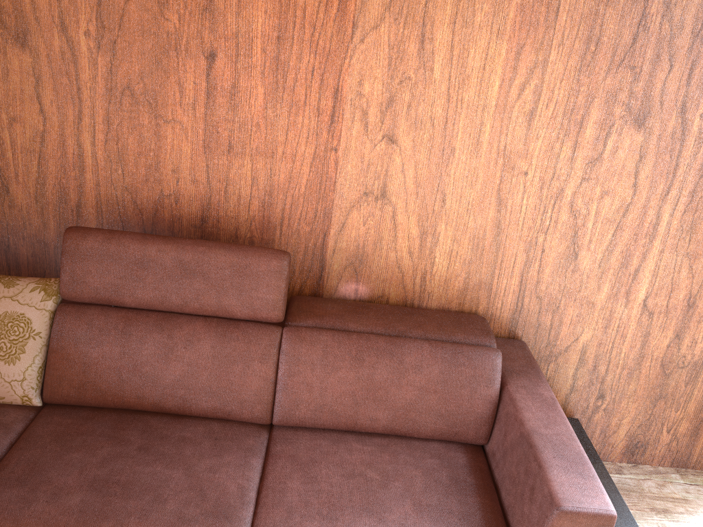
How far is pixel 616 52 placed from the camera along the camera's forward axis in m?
1.71

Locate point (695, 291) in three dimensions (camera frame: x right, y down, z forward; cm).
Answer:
(110, 8, 200)

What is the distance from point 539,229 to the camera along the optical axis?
1.91m

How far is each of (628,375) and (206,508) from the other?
1.48 meters

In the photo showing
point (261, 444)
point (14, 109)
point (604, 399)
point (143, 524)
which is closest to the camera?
point (143, 524)

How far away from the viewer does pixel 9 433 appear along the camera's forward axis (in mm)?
1561

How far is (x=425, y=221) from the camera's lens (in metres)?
1.89

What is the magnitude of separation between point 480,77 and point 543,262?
618 millimetres

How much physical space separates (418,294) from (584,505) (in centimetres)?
84

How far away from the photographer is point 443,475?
1.60 m

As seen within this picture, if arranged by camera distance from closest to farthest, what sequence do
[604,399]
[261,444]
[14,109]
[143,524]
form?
1. [143,524]
2. [261,444]
3. [14,109]
4. [604,399]

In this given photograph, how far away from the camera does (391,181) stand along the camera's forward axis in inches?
72.6

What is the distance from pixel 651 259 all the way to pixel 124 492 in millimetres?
1669

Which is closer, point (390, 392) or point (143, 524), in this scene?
point (143, 524)

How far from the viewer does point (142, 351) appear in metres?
1.68

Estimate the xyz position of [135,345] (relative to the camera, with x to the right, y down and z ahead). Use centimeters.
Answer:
(-62, 22, 168)

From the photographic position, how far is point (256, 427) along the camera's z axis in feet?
5.58

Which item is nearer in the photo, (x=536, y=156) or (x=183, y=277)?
(x=183, y=277)

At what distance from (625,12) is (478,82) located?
432 mm

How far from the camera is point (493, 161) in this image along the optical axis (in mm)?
1826

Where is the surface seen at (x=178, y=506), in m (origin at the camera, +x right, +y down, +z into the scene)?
(-0.42, 0.55, 1.39)

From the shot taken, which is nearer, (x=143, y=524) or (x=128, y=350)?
(x=143, y=524)

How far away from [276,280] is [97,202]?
0.63 metres
